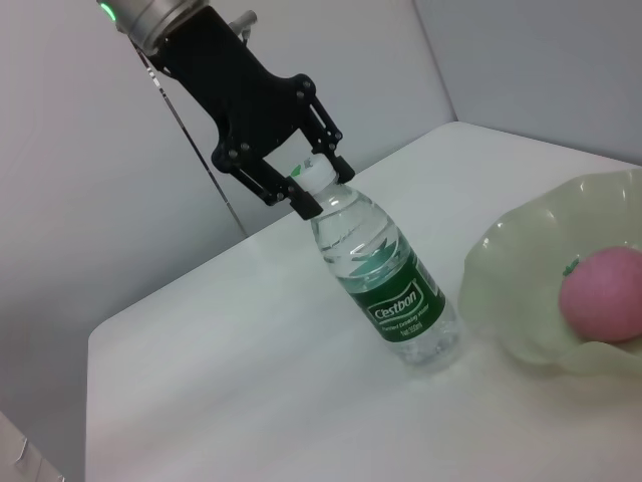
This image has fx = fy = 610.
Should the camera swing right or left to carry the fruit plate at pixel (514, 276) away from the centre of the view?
Left
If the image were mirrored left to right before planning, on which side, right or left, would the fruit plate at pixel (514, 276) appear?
Left
